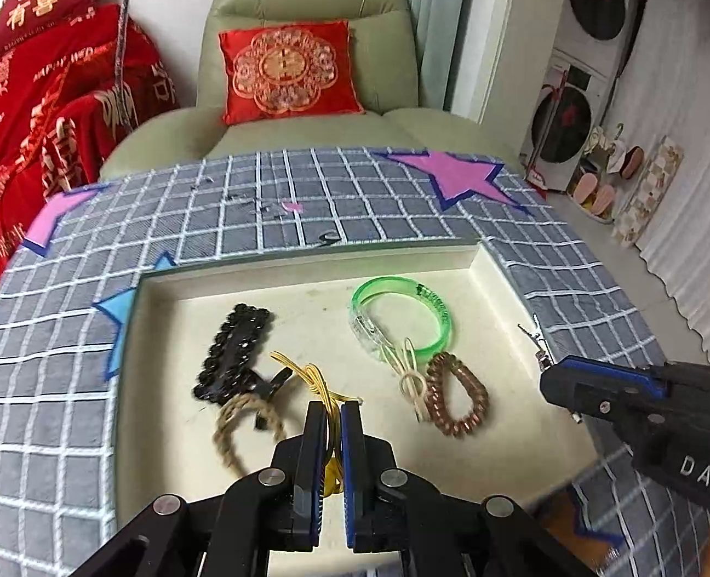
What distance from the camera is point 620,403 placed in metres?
0.100

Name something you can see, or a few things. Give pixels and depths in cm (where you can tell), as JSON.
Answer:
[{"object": "green bangle", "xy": [408, 314]}, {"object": "black beaded hair clip", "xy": [235, 353], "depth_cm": 21.1}, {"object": "red cushion", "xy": [290, 72], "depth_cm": 84.7}, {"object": "rope hair tie", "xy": [242, 426]}, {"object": "cream tray", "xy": [440, 273], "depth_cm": 30.7}, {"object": "cream hair tie", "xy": [411, 374]}]

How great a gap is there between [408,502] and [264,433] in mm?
142

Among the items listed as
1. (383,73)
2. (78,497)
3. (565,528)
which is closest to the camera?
(78,497)

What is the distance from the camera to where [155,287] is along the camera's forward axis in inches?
9.08

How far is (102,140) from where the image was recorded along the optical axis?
63.3 centimetres

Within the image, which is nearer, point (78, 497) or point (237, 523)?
point (237, 523)

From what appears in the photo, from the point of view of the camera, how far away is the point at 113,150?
0.673 metres

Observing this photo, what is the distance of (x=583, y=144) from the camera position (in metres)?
1.617

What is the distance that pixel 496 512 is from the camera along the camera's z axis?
6.0cm

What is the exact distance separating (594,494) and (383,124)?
97.0cm

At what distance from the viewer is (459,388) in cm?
22.5

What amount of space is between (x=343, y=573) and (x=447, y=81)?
1479 mm

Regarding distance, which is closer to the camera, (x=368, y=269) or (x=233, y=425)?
(x=233, y=425)

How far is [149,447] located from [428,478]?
173 mm

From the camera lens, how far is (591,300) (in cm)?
32.4

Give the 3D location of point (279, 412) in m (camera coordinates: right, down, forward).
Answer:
(-0.046, 0.076, 0.196)

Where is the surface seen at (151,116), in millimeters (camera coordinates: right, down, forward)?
(-790, -718, 1048)
